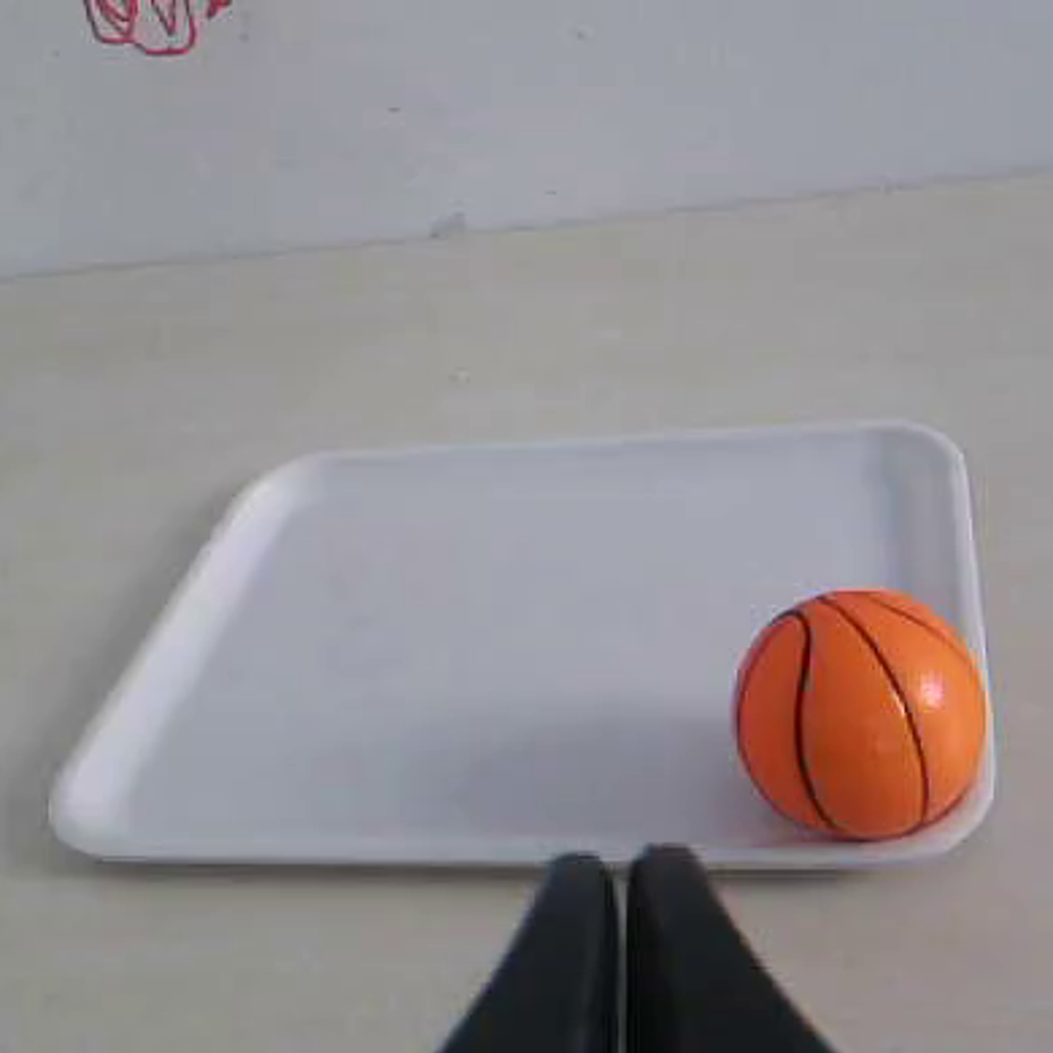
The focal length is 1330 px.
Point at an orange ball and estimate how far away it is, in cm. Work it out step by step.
Pixel: (865, 714)
Endpoints: (861, 589), (861, 841)
Size in the image = 841 - 589 = 252 px
Physical size ≈ 5.9 cm
Distance from the camera = focal length × physical size / size in the image = 1330 × 5.9 / 252 = 31.1 cm
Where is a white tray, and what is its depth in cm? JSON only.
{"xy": [460, 649], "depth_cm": 42.1}
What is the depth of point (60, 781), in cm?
39.1
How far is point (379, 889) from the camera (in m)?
0.352
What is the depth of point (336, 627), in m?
0.440
